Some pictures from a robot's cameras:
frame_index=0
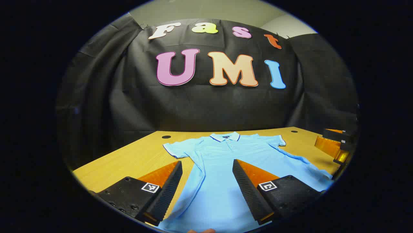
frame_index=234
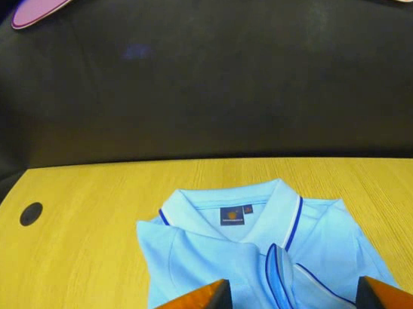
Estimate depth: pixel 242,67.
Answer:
0.303 meters
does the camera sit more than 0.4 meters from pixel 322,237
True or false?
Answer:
false
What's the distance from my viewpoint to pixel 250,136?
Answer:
0.363 meters
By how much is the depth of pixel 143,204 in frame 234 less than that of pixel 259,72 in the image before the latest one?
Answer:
0.298 meters
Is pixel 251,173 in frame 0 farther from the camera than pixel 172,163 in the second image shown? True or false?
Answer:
false
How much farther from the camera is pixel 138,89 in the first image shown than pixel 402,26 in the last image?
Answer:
0.379 meters
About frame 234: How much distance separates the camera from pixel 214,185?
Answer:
0.339 meters
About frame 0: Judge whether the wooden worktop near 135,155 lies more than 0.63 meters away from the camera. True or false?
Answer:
false
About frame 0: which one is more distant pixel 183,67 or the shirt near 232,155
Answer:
pixel 183,67
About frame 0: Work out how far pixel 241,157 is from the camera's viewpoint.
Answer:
0.294 meters
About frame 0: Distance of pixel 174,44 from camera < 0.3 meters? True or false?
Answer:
false
